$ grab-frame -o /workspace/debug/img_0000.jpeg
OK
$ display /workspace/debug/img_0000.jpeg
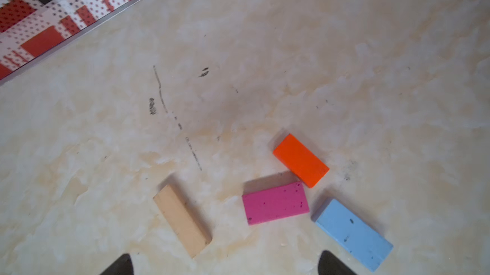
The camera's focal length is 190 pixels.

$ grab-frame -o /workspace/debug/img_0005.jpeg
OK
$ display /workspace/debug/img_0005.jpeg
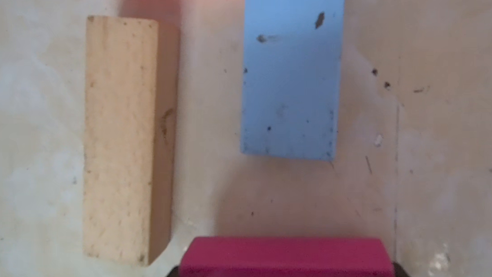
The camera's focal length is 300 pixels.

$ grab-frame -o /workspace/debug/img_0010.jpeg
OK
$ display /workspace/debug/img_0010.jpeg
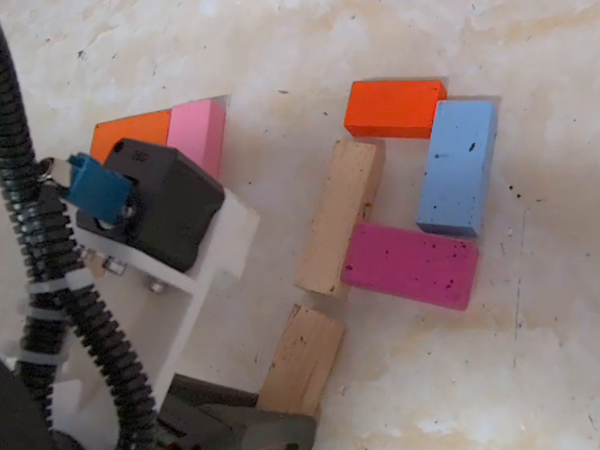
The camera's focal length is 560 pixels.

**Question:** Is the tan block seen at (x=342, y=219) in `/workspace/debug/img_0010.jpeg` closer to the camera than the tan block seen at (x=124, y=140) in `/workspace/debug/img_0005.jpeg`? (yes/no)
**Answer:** No.

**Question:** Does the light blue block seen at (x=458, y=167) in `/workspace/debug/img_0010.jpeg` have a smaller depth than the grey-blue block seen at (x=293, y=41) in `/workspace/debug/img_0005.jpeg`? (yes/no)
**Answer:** No.

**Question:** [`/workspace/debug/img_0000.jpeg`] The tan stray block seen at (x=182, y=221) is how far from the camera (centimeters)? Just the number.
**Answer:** 20.2

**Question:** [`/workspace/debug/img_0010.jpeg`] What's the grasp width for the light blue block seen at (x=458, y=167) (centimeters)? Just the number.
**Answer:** 3.0

